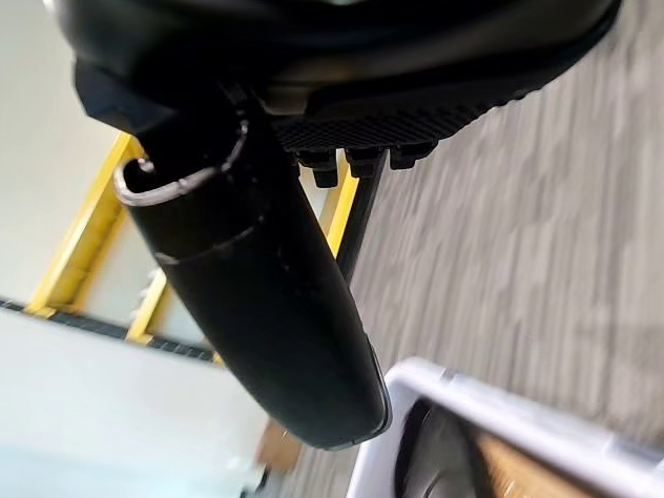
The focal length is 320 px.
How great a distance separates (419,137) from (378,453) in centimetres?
41.9

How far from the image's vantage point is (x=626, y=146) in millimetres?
737

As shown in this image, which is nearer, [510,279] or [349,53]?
[349,53]

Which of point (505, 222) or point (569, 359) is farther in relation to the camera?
point (505, 222)

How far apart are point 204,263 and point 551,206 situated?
3.324ft

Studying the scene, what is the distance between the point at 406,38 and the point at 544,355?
880 millimetres

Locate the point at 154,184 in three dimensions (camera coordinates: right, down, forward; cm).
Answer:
(-2.9, -1.1, 5.3)

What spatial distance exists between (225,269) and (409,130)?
0.160 ft

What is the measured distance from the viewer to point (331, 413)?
0.077m

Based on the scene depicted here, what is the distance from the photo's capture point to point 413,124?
6.9 centimetres

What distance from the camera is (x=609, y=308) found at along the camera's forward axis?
64.9cm

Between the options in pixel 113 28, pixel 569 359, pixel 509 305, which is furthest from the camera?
pixel 509 305

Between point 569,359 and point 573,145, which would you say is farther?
point 573,145

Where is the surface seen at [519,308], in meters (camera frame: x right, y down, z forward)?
(0.490, 0.155, 0.835)

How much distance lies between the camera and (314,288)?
0.061 meters

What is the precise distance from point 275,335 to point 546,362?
2.832ft

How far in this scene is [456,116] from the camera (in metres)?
0.066

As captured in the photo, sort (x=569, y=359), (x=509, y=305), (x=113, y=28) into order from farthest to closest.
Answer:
(x=509, y=305)
(x=569, y=359)
(x=113, y=28)

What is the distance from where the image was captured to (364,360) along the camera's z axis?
76 millimetres

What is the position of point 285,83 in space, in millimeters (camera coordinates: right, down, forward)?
(-8, -28, 55)

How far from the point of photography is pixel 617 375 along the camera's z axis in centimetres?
59.5

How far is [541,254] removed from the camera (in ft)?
2.737

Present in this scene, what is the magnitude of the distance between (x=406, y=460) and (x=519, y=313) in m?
0.603
